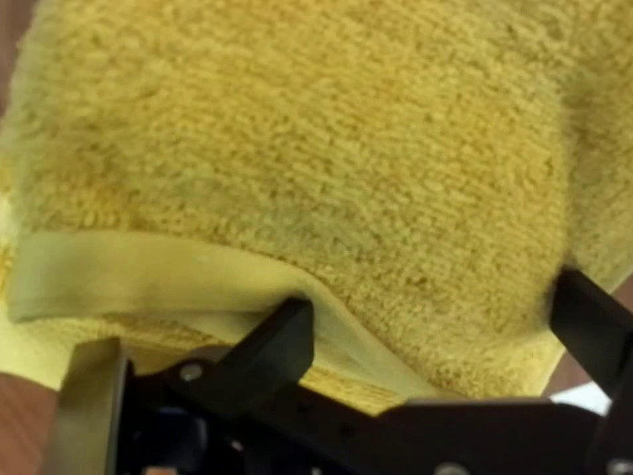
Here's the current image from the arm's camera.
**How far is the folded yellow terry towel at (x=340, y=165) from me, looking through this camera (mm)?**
About 129mm from the camera.

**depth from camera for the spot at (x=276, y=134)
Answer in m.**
About 0.127m from the camera.

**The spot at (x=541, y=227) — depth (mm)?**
Estimated at 141mm.

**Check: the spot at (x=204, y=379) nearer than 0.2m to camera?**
yes

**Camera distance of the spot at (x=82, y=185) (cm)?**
12.7cm.

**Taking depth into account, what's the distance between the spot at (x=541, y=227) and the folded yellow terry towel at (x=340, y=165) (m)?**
0.064m or so.

